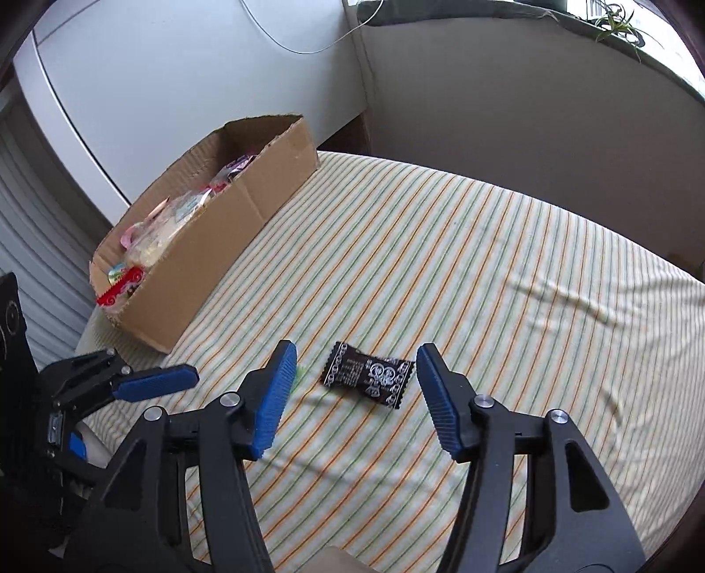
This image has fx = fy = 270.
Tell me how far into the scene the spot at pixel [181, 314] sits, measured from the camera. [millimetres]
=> 187
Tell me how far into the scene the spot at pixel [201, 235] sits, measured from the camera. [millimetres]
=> 181
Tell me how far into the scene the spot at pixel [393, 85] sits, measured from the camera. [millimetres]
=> 556
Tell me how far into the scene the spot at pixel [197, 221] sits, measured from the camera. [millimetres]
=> 173
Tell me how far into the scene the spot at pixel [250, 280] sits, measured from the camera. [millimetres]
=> 210
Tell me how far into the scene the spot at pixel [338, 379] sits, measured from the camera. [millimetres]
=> 149
